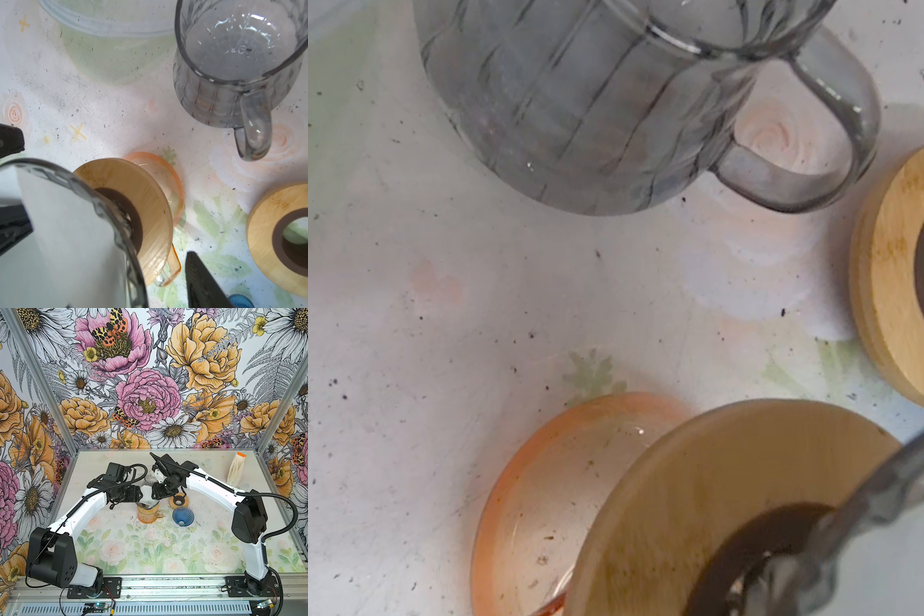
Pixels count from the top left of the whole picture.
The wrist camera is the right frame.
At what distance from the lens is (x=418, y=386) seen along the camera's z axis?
0.695 ft

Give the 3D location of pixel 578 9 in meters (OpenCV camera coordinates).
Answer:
(-0.008, -0.061, 0.152)

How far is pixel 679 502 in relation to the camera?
0.133 m

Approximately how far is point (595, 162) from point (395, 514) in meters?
0.117

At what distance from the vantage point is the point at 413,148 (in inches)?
8.50

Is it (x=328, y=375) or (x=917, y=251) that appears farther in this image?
(x=917, y=251)

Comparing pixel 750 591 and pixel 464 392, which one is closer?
pixel 750 591

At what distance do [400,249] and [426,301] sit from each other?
1.7cm

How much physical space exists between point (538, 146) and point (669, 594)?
0.119 m

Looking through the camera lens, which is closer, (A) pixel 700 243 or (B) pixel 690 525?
(B) pixel 690 525

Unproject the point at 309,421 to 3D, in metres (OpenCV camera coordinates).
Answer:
(-0.092, 0.032, 0.200)

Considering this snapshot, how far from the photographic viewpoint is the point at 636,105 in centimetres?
17.4

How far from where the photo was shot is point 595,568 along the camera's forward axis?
12.6cm

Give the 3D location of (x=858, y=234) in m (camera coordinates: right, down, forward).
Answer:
(0.090, -0.025, 0.257)

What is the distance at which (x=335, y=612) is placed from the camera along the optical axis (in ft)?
0.653

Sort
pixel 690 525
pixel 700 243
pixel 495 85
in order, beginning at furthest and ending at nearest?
pixel 700 243 > pixel 495 85 > pixel 690 525

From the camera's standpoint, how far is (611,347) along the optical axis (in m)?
0.237

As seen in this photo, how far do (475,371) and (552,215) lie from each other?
0.055 metres

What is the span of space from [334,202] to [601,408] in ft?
0.338

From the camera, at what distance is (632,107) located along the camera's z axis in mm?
176

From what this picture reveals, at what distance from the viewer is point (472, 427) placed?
0.217m

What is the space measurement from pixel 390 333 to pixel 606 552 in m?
0.114

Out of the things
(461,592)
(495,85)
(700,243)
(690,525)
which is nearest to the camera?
(690,525)
